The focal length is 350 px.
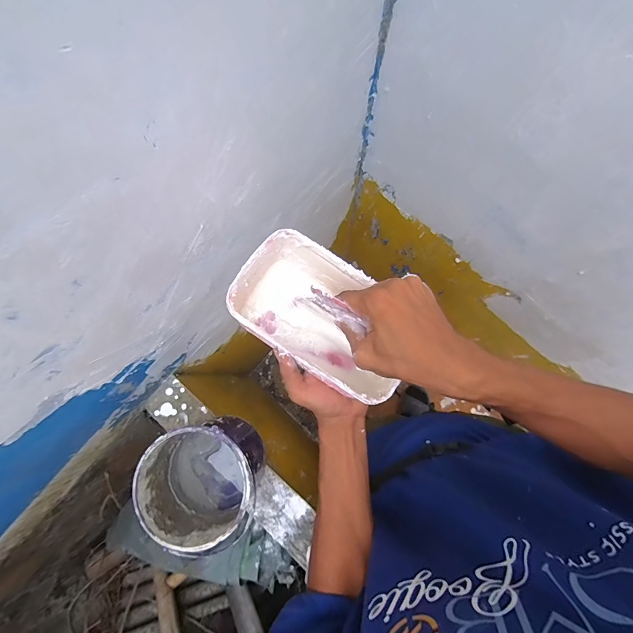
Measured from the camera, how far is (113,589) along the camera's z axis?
4.001 feet

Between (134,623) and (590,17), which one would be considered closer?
(590,17)

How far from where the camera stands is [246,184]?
479 millimetres

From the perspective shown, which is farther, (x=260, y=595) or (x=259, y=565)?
(x=260, y=595)

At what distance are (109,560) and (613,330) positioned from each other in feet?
5.47

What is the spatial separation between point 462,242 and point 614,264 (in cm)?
28.4

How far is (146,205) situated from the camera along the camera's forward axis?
1.193ft

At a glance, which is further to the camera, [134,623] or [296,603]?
[134,623]

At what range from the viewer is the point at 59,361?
0.43m

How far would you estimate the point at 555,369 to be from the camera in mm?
931

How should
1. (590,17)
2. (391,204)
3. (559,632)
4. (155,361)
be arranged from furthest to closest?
1. (391,204)
2. (155,361)
3. (590,17)
4. (559,632)

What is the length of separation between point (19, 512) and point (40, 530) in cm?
23.5

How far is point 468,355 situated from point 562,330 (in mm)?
636

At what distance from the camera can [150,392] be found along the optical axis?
0.75m

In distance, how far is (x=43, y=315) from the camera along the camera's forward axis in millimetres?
353

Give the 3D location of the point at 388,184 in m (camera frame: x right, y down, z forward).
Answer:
(0.164, -0.301, 0.792)

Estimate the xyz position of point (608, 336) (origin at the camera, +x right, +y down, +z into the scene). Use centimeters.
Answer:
(56.4, 3.9, 67.0)

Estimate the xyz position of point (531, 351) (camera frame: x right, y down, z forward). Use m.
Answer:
(0.589, 0.097, 0.951)

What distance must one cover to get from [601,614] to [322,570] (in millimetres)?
248

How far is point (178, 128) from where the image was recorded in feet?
1.06

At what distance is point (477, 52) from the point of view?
16.62 inches

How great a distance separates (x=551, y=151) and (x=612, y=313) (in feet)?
1.12

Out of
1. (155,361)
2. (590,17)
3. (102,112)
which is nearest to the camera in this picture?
(102,112)
